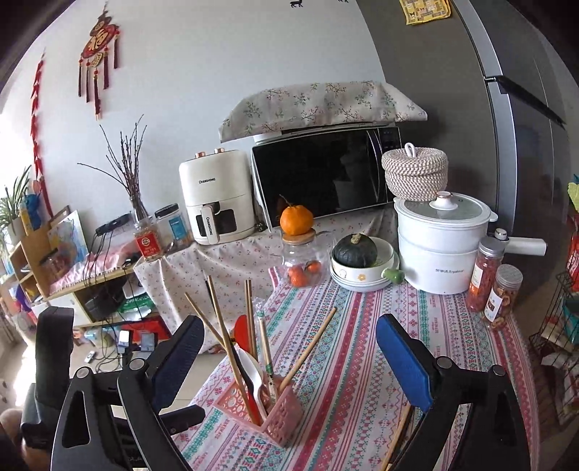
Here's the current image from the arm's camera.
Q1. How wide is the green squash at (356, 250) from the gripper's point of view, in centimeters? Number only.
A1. 10.2

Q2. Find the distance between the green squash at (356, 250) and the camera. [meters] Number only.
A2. 0.469

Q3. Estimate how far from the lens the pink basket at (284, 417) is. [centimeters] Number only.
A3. 21.8

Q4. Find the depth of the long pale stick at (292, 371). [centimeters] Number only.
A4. 21.5

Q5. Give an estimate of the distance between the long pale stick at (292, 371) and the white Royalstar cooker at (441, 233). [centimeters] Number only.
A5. 33.6

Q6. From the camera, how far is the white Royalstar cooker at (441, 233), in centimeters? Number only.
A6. 33.4

